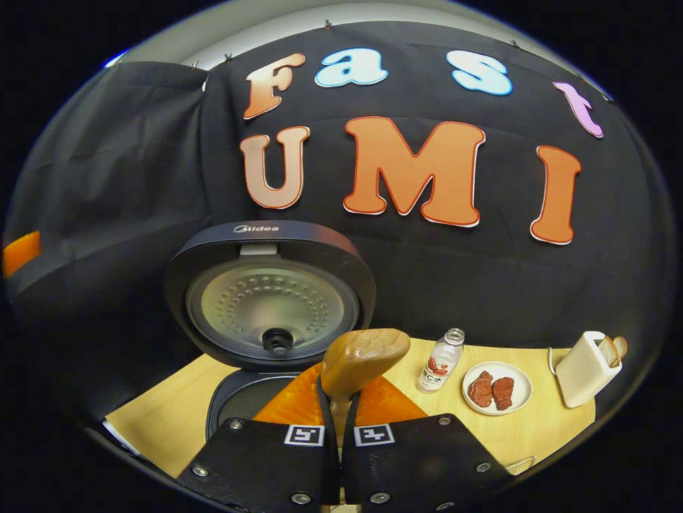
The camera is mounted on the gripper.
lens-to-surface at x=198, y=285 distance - 0.200 meters
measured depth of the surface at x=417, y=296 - 0.639 meters
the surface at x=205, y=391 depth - 0.356 meters
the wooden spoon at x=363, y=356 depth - 0.087 meters
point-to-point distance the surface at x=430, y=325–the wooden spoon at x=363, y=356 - 0.649 meters
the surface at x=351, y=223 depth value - 0.658 meters
